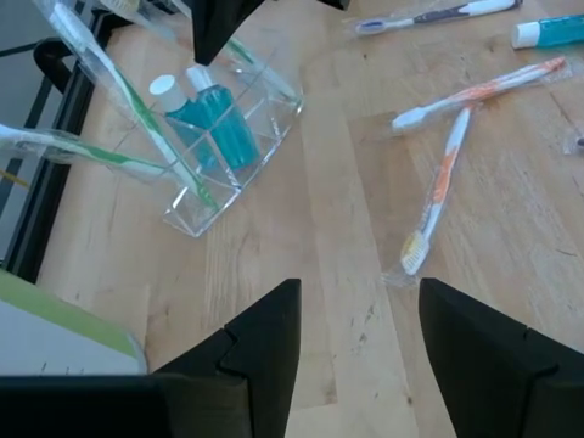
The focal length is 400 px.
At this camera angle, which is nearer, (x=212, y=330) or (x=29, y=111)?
(x=212, y=330)

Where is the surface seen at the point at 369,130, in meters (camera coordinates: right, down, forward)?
(0.074, -0.084, 0.371)

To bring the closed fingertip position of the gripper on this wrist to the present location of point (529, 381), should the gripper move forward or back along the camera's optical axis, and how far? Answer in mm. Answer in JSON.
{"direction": "back", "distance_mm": 53}

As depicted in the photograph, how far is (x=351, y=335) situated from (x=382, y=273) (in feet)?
0.171

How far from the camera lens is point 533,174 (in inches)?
12.02

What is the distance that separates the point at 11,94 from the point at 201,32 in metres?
2.474

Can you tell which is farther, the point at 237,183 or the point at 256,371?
the point at 237,183

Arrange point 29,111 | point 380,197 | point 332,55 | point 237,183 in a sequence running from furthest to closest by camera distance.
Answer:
point 29,111
point 332,55
point 237,183
point 380,197

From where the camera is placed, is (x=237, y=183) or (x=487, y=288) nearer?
(x=487, y=288)

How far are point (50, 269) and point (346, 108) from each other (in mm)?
314

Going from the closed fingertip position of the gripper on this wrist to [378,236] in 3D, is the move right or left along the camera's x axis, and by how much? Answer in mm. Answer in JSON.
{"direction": "right", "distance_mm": 51}

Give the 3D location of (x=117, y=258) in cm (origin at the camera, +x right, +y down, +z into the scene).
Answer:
(-15.3, 3.5, 35.8)

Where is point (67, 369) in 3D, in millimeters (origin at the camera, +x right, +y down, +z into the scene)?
(-121, 82, 221)

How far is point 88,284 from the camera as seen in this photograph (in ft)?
1.149

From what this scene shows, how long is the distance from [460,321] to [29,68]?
285.8 cm

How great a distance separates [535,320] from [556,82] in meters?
0.238

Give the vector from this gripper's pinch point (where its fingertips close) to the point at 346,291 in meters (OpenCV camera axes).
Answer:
(0.022, 0.034, 0.182)

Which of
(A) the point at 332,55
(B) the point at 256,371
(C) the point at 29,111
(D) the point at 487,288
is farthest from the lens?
(C) the point at 29,111

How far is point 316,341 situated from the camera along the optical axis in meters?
0.276

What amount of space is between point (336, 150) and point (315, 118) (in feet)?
0.162

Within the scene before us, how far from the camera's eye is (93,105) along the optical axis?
496 mm

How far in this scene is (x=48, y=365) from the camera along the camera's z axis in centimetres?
21.0

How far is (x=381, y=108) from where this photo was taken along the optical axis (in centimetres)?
38.2

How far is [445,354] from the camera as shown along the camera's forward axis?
0.085 m

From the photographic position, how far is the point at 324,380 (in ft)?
0.856

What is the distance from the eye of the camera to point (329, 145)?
14.65 inches

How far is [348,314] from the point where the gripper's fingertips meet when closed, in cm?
18.1
